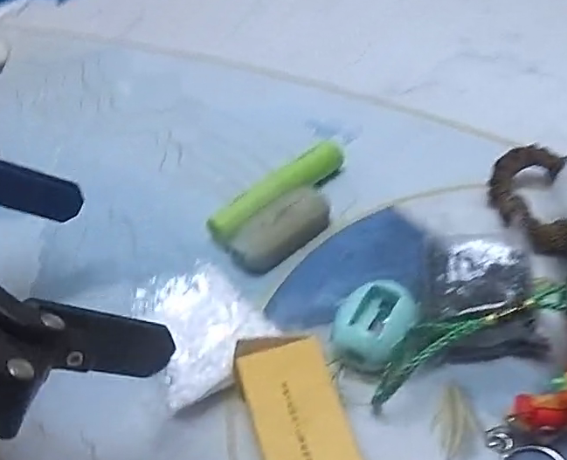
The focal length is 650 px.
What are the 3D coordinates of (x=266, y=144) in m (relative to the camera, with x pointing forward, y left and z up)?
(0.383, 0.011, 0.051)

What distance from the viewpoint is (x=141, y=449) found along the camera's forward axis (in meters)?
0.246

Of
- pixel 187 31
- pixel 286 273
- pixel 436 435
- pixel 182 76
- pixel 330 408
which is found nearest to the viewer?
pixel 330 408

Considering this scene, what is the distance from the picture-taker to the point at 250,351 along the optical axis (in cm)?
23.4

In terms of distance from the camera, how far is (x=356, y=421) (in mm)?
242

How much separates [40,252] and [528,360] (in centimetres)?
25.7

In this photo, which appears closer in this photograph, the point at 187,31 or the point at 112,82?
the point at 112,82

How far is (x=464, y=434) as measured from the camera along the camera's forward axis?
0.231 m

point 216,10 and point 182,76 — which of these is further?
point 216,10

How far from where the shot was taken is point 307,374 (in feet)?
0.729

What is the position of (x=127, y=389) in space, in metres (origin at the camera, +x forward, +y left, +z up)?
(0.269, 0.068, -0.066)

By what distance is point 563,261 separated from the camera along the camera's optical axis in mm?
289

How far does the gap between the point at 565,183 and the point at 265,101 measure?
0.216 m

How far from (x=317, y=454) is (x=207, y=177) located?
0.203 meters

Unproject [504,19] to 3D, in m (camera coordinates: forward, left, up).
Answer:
(0.478, -0.166, 0.173)

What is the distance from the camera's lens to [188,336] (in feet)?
0.859

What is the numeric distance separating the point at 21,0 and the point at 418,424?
65.3 cm

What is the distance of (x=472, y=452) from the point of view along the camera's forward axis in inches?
8.83

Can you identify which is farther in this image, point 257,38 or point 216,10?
point 216,10

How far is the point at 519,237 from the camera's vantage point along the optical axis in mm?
302

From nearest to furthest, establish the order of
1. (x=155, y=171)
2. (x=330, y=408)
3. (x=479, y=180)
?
1. (x=330, y=408)
2. (x=479, y=180)
3. (x=155, y=171)

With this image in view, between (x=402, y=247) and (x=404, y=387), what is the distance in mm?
80

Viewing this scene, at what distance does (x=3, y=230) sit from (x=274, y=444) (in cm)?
24.1
